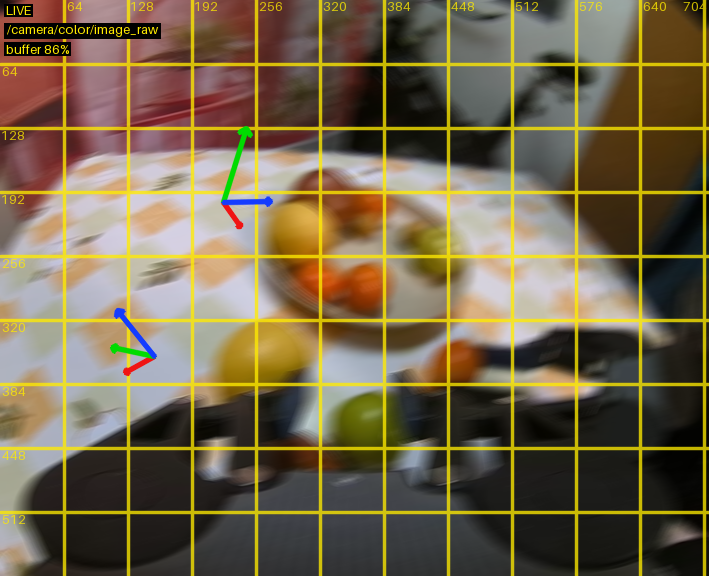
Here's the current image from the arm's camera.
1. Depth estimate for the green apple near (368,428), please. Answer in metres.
0.159
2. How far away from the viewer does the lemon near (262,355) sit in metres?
0.182
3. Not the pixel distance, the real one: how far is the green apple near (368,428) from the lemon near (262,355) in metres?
0.071
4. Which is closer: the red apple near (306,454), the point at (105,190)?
red apple near (306,454)
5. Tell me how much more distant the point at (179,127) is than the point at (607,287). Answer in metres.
0.316
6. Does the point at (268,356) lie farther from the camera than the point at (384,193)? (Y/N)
N
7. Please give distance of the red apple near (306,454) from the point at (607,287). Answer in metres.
0.478
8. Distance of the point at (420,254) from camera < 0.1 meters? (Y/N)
N
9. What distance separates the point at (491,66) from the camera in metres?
1.064
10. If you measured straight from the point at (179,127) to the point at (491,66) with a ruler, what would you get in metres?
1.249
